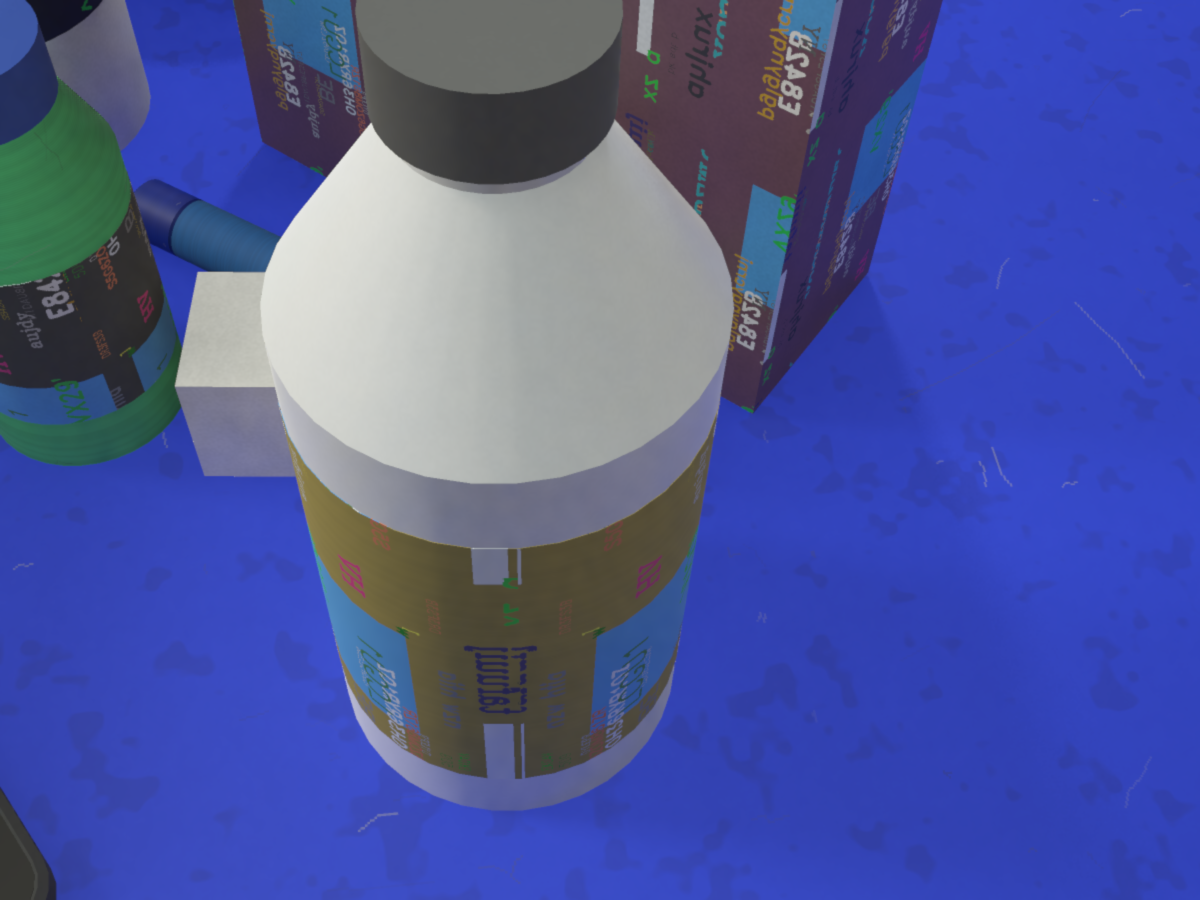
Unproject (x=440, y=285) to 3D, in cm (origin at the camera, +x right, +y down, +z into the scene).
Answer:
(-1.9, -2.0, 16.9)

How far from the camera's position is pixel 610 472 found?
18.2cm

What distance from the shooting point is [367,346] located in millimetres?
175

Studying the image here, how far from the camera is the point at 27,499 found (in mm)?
301

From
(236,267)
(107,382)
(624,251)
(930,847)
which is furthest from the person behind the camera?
(236,267)

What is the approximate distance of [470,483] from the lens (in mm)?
177

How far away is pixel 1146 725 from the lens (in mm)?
279

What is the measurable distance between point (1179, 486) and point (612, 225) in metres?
0.194

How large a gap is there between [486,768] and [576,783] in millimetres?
21

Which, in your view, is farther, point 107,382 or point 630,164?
point 107,382

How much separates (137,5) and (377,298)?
273 millimetres

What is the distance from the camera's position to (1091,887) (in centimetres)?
25.9

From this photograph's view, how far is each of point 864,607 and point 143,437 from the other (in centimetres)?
16.0

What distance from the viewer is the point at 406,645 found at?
0.218m

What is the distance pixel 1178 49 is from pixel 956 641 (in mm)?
215

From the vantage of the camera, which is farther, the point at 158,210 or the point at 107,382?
the point at 158,210

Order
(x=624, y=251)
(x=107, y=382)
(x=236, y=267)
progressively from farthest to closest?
(x=236, y=267)
(x=107, y=382)
(x=624, y=251)

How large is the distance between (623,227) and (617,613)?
0.218 ft

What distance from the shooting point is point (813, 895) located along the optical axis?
0.842 ft

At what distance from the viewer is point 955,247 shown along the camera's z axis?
1.166ft

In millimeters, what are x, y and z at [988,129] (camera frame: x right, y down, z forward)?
(105, -87, 382)

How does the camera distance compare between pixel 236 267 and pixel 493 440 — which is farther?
pixel 236 267

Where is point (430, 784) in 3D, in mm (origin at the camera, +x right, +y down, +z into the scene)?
(-31, 62, 262)
